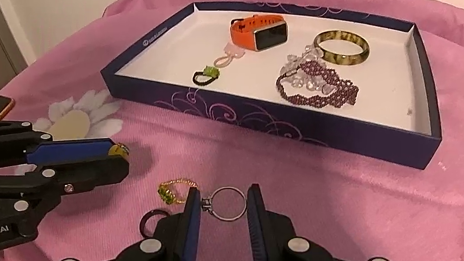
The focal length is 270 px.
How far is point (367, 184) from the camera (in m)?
0.152
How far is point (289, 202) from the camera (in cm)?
15.6
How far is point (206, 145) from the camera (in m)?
0.201
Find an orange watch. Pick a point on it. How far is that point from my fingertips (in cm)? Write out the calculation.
Where the fingertips would meet: pixel (223, 203), depth ≈ 12.9 cm
Orange watch: pixel (258, 33), depth ≈ 26.8 cm
Forward = object depth − fingertip depth = 26.8 − 12.9 = 13.9 cm
Right of the fingertips ≈ 3.7 cm
Down from the fingertips ≈ -13.5 cm
Total distance = √(forward² + right² + down²) = √(13.9² + 3.7² + (-13.5)²) = 19.7 cm
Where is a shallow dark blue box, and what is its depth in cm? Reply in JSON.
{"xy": [413, 149], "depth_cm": 14.1}
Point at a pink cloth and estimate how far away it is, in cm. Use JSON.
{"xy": [430, 220], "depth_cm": 12.2}
